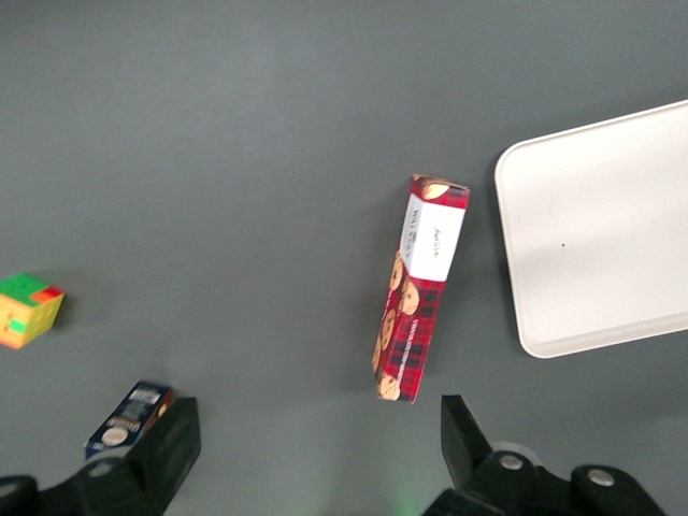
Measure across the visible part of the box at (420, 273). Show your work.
Real span ≈ 23.5 cm
Endpoints: (393, 399), (442, 179)
Span in pixels = sqrt((442 - 393)^2 + (399 - 179)^2) = 225 px
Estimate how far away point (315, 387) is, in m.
0.546
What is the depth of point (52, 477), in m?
0.599
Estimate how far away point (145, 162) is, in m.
0.465
